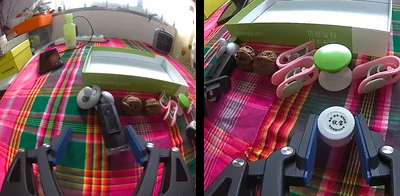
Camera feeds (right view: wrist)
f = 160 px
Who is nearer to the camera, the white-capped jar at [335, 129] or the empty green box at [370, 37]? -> The white-capped jar
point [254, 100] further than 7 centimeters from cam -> Yep
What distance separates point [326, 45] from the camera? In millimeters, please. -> 141 millimeters
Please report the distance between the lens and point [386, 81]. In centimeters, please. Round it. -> 13 centimeters
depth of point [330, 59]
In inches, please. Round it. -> 5 inches
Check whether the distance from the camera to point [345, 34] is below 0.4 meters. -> Yep
